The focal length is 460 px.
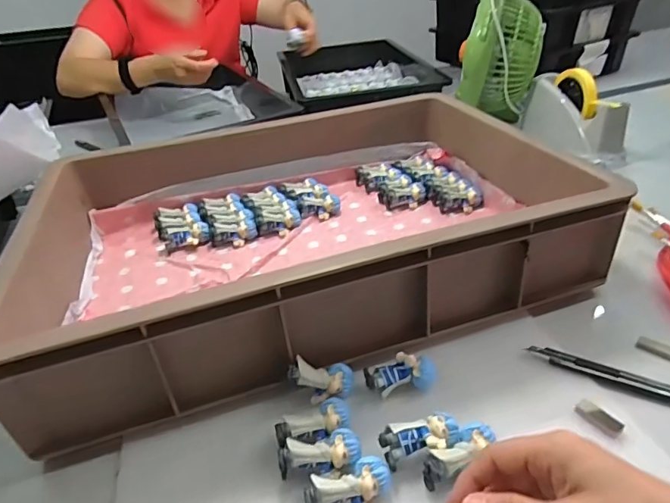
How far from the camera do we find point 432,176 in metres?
0.700

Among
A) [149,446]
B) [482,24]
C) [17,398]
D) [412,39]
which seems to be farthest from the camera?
[412,39]

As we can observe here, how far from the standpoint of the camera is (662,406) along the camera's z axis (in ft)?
1.233

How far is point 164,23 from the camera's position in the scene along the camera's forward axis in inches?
44.49

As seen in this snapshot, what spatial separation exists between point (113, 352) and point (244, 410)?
124mm

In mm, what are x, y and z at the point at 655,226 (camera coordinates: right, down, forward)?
(405, -31, 570)

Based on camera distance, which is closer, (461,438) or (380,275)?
(461,438)

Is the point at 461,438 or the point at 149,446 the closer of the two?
the point at 461,438

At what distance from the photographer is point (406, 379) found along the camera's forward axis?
15.81 inches

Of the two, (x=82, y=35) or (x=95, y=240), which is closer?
(x=95, y=240)

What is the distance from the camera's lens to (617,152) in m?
0.713

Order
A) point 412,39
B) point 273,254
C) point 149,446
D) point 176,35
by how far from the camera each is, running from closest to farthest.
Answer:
point 149,446 → point 273,254 → point 176,35 → point 412,39

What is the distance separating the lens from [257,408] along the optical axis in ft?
1.340

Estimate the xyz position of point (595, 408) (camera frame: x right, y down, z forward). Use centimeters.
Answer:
(21.5, 13.0, 37.3)

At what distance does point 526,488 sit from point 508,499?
38mm

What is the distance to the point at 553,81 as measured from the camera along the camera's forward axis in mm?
814

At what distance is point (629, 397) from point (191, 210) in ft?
1.860

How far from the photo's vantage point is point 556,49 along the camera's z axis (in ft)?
3.509

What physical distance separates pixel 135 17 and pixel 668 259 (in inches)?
46.41

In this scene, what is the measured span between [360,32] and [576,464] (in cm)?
267.2

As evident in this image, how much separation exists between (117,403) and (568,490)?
1.054 feet

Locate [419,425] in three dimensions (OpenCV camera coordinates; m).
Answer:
(0.065, 0.135, 0.353)

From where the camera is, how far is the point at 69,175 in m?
0.599
